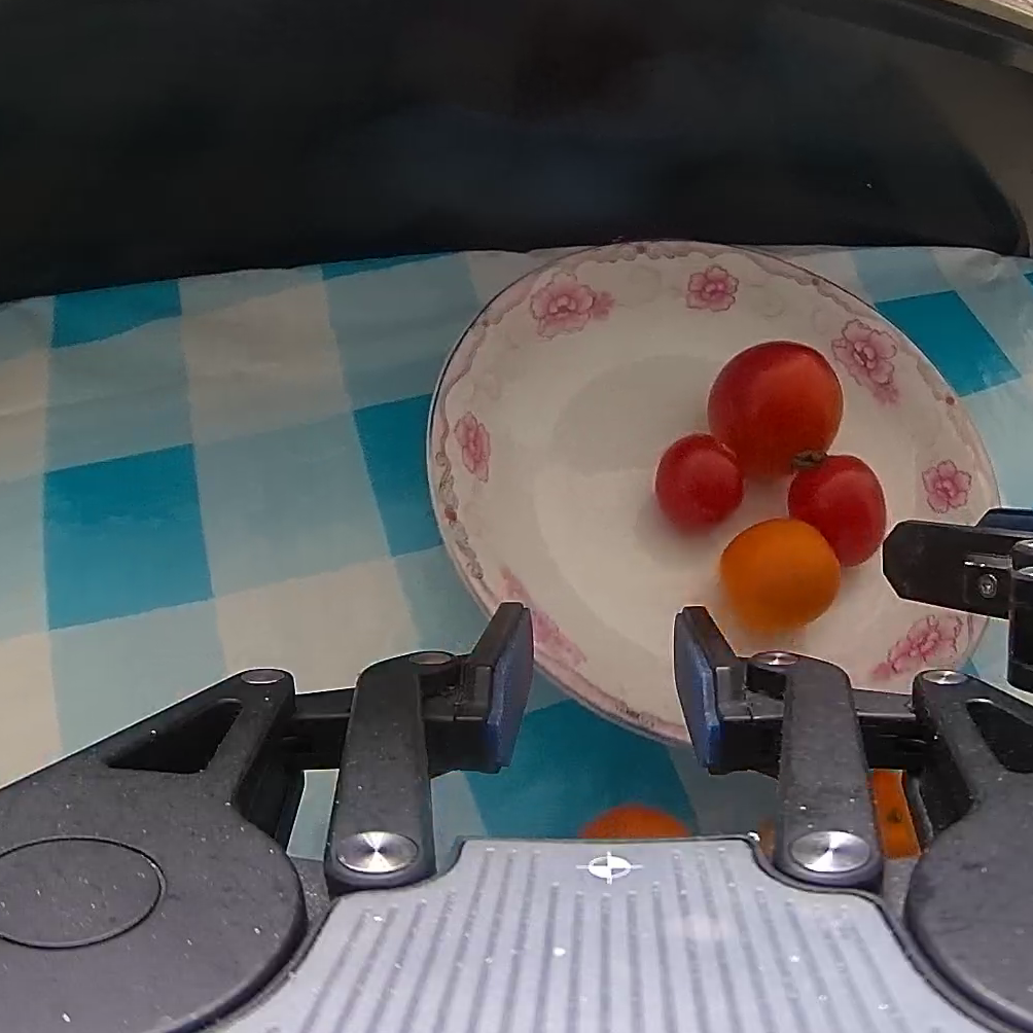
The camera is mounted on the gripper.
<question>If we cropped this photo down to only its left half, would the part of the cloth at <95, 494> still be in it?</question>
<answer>Yes.</answer>
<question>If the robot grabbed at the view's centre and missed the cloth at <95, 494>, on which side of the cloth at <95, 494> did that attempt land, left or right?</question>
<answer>Right.</answer>
